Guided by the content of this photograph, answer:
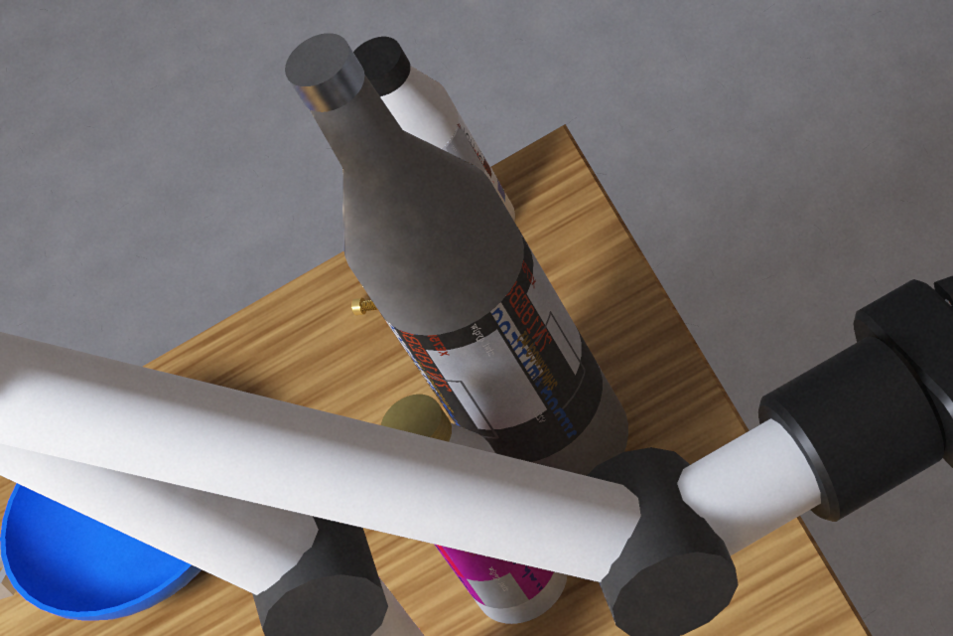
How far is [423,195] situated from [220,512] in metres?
0.183

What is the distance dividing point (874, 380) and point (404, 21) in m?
1.749

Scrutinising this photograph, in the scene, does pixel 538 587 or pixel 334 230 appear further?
pixel 334 230

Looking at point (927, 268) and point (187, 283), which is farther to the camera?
point (187, 283)

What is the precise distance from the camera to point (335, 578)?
1122 mm

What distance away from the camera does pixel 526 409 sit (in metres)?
1.284

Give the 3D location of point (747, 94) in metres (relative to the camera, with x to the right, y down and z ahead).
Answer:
(0.260, -0.214, 2.571)

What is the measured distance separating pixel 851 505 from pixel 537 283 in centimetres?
20.8

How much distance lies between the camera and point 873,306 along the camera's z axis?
115.5 cm

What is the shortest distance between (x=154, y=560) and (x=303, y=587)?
0.312m

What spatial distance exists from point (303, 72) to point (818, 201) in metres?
1.368

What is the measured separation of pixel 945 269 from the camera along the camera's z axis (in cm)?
235.7

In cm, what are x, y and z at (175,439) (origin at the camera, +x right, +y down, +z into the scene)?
(-11.6, 4.7, 102.9)

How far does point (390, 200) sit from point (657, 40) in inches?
59.23

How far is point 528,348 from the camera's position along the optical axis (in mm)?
1260

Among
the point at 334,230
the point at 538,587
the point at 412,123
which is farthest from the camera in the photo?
the point at 334,230

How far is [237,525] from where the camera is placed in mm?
1103

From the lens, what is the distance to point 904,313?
45.11 inches

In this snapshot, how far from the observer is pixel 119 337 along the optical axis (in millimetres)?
2696

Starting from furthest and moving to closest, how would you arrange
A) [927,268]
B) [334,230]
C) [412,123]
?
[334,230] > [927,268] > [412,123]

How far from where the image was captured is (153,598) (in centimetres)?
136.3

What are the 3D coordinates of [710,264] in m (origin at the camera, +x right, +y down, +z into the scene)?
(0.215, -0.049, 2.462)
